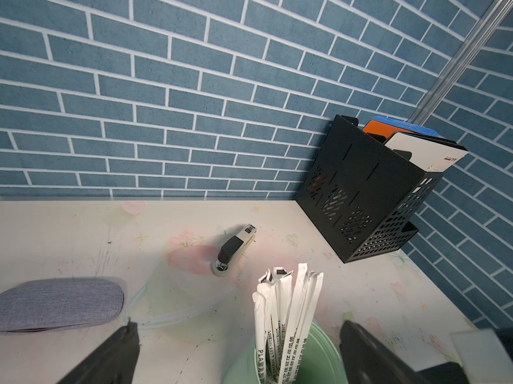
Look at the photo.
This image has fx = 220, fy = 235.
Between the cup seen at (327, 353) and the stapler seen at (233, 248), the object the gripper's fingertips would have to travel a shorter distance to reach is the cup.
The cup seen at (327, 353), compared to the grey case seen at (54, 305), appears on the right side in the image.
